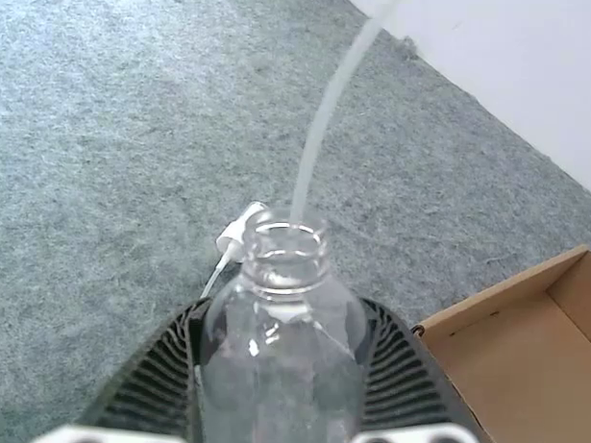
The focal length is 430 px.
point (534, 98) further than 10 in from cam
Answer:
yes
Measure the straight-line distance from point (41, 13) to point (586, 259). Tell me briefly.
Answer:
Around 18.2 in, point to point.
Checking: how far is point (14, 435) from my camera right now? Tell me briefly.
Answer:
Estimated at 7.9 in.
Could you work out the distance between point (316, 47) and point (14, 435)? Tell me briefly.
Answer:
Close to 15.4 in.
I need to know: is point (316, 47) over 40 in from the camera?
Answer:
no
For this image, determine the depth of point (520, 166). Tell me briefly.
Answer:
Its depth is about 15.3 in.
distance camera point (586, 259)
Tell me briefly.
Answer:
10.8 in or so.
Depth check: which is nearer the camera, point (41, 13) or point (248, 420)? Tell me briefly.
Answer:
Point (248, 420) is in front.
